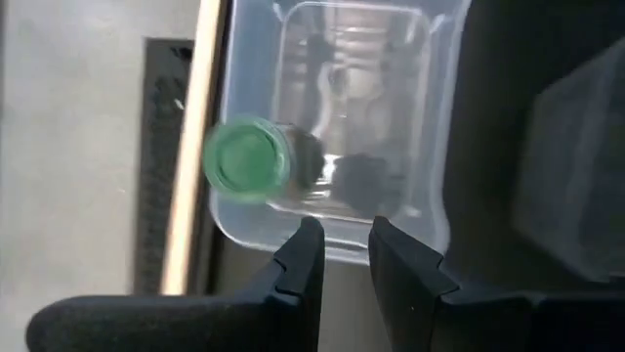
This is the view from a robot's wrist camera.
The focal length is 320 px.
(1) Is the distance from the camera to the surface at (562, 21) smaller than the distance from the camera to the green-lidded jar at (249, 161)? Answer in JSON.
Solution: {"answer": false}
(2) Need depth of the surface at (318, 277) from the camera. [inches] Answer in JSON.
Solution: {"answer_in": 3.1}
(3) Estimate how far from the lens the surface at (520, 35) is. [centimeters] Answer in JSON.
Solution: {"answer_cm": 23.2}
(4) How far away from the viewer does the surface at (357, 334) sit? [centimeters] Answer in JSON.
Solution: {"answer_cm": 26.2}
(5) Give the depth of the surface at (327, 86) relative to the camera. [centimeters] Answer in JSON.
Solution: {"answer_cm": 24.9}
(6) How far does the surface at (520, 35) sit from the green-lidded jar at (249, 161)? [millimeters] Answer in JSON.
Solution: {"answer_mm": 226}
